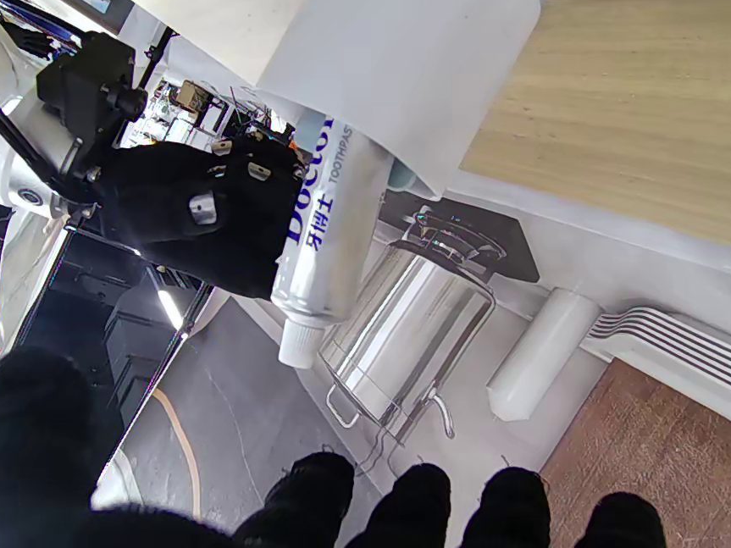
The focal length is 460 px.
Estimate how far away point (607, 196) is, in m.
0.448
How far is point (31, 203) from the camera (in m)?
0.262
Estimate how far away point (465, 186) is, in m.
0.701
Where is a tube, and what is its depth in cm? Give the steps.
Pixel: (335, 214)
Opposite edges: (294, 365), (357, 132)
Size in the image = √((357 - 294)² + (365 - 132)²) = 241 px
Physical size ≈ 9.8 cm
Distance = focal length × physical size / size in the image = 460 × 9.8 / 241 = 18.7 cm
